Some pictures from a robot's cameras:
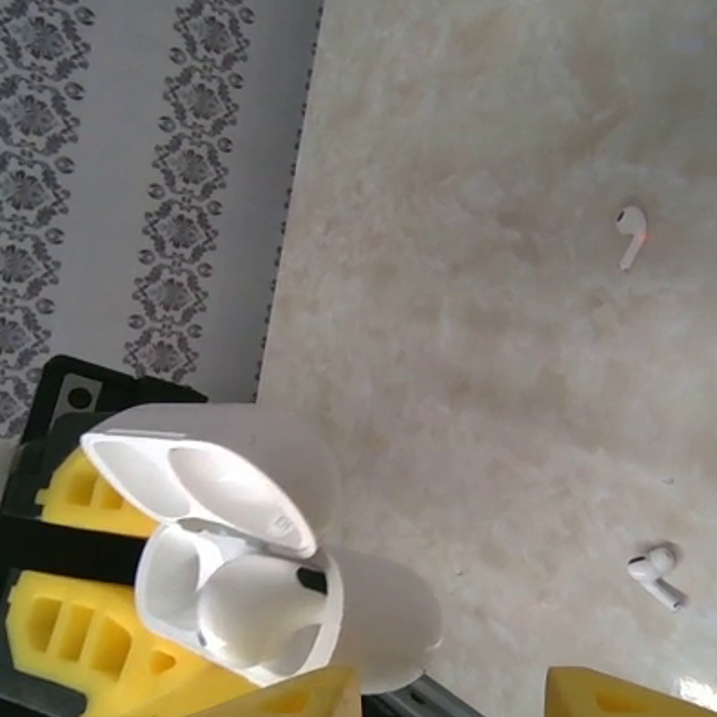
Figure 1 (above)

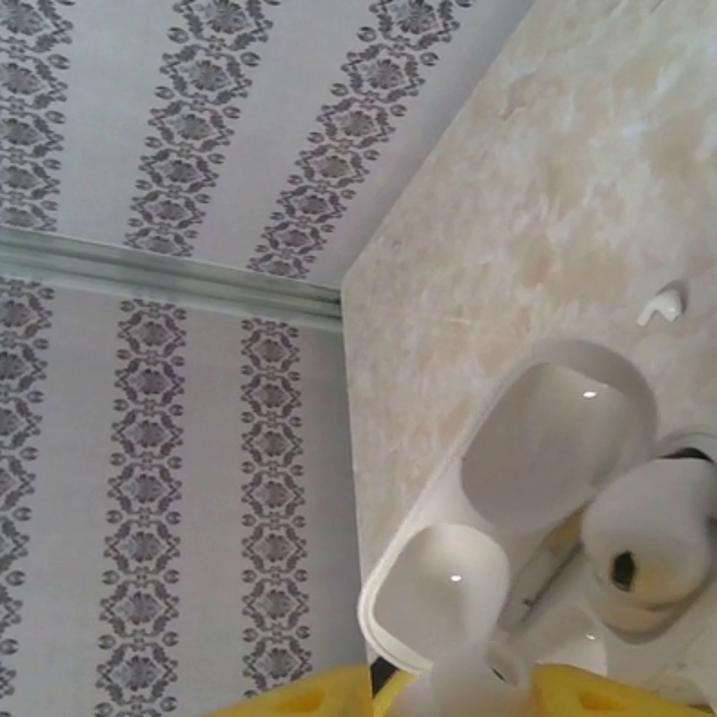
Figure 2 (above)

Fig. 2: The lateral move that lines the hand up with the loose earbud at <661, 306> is 11.6 cm right.
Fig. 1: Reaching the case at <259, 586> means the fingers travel 2.7 cm left, 0.9 cm up and 1.2 cm forward.
